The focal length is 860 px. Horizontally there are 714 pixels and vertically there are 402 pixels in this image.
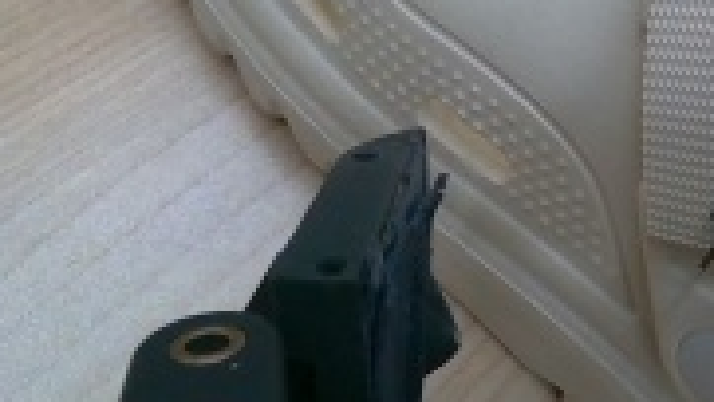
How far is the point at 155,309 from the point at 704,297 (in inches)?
3.87

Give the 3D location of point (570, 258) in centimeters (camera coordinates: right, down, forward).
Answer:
(3.4, 0.9, 13.4)

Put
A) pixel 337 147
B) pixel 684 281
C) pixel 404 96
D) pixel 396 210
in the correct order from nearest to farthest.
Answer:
1. pixel 396 210
2. pixel 684 281
3. pixel 404 96
4. pixel 337 147

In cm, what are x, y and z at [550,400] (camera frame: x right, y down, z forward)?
(3.9, 4.0, 16.8)

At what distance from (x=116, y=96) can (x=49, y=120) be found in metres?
0.01

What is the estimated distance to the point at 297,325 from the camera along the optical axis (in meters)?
0.08

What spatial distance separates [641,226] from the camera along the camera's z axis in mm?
119

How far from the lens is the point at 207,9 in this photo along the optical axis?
0.544 feet

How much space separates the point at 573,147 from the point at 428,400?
6.4 centimetres

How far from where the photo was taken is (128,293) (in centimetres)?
16.3

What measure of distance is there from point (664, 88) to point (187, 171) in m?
0.10

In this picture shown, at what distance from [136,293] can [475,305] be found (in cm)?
6.1

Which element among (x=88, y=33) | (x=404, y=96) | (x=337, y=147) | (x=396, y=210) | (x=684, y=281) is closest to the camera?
(x=396, y=210)

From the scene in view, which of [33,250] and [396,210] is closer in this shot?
[396,210]

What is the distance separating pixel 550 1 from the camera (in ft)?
0.39

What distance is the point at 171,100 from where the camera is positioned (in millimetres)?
175

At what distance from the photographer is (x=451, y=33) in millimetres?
130

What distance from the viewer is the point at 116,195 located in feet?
0.55

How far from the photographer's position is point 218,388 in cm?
7.0

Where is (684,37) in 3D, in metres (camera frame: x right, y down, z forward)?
(0.041, -0.021, 0.102)

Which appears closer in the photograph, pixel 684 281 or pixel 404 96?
pixel 684 281

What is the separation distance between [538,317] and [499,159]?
3.0 cm

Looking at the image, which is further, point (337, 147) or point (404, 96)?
point (337, 147)
